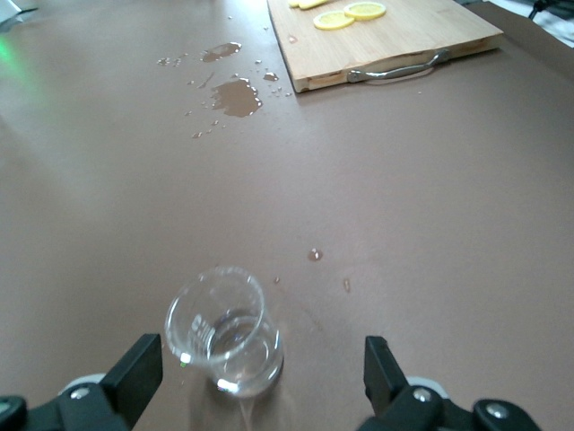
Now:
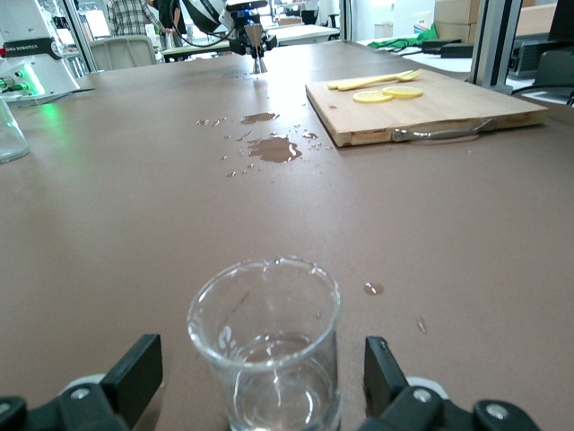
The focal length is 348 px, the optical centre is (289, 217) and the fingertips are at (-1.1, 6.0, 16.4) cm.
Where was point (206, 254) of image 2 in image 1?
[182, 231]
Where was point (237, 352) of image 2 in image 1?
[207, 330]
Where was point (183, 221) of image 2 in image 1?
[159, 195]
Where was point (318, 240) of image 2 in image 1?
[274, 209]
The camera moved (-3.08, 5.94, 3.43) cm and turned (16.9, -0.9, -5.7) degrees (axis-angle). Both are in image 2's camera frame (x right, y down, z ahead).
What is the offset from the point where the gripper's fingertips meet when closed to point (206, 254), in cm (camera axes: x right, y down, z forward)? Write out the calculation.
Match in image 1: (182, 231)
Lens distortion: small
Corrected for the turn = (182, 231) rotated by (-16.9, 0.9, 5.7) degrees = (176, 326)
Disparity in y = 326 - 254 = 72 px
Pixels from centre = 326 - 217 = 109 px
Depth = (focal length · move down - pixels from centre · move ahead) / disparity = (348 · 5.94 - 109 · 3.43) / 72 = (2067.12 - 373.87) / 72 = 1693.25 / 72 = 23.5 cm
Right of the camera = (x - centre x) · depth / focal length = (206 - 289) · 23.5 / 348 = -5.6 cm
Down from the camera = (y - centre y) · depth / focal length = (254 - 217) · 23.5 / 348 = 2.5 cm
Offset = (right, down, depth) - fingertips = (-5.6, 2.5, 23.5) - (-1.1, 6.0, 16.4) = (-4.5, -3.5, 7.1) cm
Between the fingers? no
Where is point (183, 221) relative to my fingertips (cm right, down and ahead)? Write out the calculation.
Match in image 1: (159, 195)
Lens distortion: small
Corrected for the turn = (159, 195) rotated by (-16.9, 0.9, 5.7) degrees = (160, 286)
Disparity in y = 286 - 221 = 65 px
Pixels from centre = 286 - 217 = 69 px
Depth = (focal length · move down - pixels from centre · move ahead) / disparity = (348 · 5.94 - 69 · 3.43) / 65 = (2067.12 - 236.67) / 65 = 1830.45 / 65 = 28.2 cm
Right of the camera = (x - centre x) · depth / focal length = (183 - 289) · 28.2 / 348 = -8.6 cm
Down from the camera = (y - centre y) · depth / focal length = (221 - 217) · 28.2 / 348 = 0.3 cm
Offset = (right, down, depth) - fingertips = (-8.6, 0.3, 28.2) - (-1.1, 6.0, 16.4) = (-7.5, -5.7, 11.8) cm
Between the fingers? no
